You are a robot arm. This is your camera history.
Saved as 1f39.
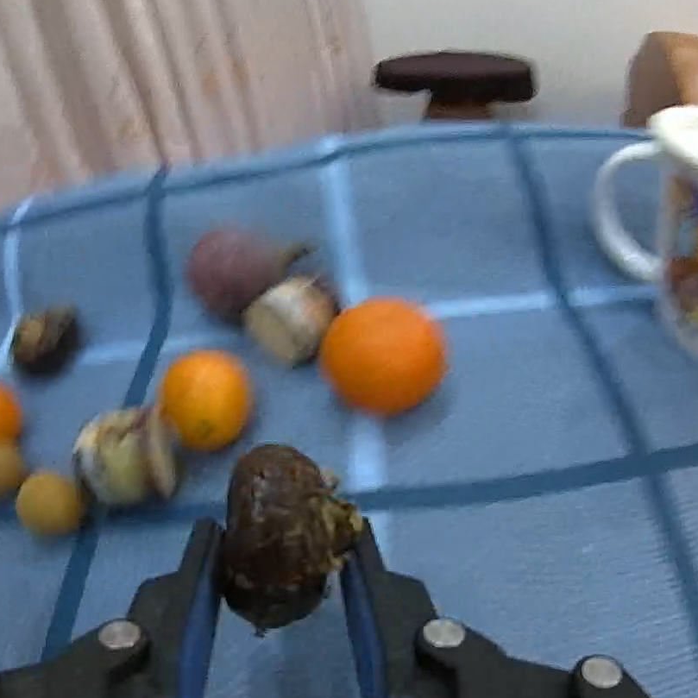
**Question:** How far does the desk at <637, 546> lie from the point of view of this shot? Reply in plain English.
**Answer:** The camera sees the desk at <637, 546> at a depth of 14 cm.

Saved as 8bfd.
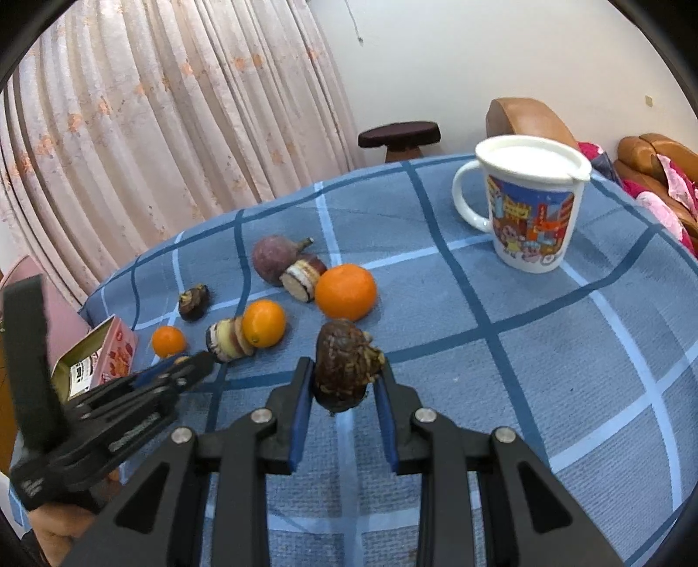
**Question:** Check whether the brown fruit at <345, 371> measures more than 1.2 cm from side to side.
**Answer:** Yes

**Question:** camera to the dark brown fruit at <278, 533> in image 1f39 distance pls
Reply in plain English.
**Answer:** Along the camera's viewing axis, the dark brown fruit at <278, 533> in image 1f39 is 10 cm out.

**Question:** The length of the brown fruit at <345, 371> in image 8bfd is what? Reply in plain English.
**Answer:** From one end to the other, the brown fruit at <345, 371> in image 8bfd is roughly 4 cm.

